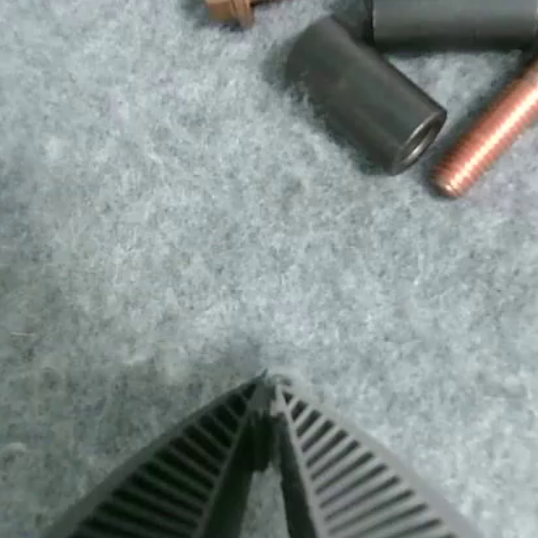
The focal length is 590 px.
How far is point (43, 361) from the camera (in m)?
0.15
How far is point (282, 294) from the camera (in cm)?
13.7
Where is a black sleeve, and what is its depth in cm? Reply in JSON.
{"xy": [364, 95], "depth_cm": 12.4}
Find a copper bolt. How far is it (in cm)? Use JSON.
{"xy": [533, 93], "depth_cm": 12.0}
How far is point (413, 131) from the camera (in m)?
0.12
